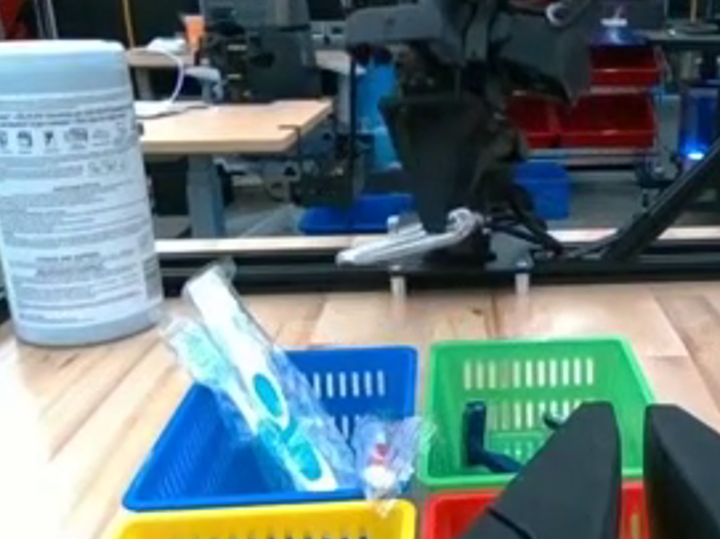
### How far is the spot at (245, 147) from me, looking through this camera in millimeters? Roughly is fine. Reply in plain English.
Judging by eye, the spot at (245, 147) is 1997 millimeters from the camera.

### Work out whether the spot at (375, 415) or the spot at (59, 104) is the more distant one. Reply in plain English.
Of the spot at (375, 415) and the spot at (59, 104), the one with the larger depth is the spot at (59, 104).

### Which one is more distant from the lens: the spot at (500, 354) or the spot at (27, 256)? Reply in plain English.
Of the two, the spot at (500, 354) and the spot at (27, 256), the farther is the spot at (27, 256).

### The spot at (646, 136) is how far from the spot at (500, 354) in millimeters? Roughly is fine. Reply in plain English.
The segment joining the spot at (500, 354) and the spot at (646, 136) has a length of 3658 millimeters.

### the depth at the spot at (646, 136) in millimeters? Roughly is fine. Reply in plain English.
The spot at (646, 136) lies at roughly 3855 millimeters from the camera.

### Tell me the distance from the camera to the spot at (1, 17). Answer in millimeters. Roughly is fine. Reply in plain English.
From where the picture was taken, the spot at (1, 17) is about 4025 millimeters away.

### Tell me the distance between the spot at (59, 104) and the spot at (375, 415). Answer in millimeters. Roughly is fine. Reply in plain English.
The real-world distance between the spot at (59, 104) and the spot at (375, 415) is approximately 322 millimeters.

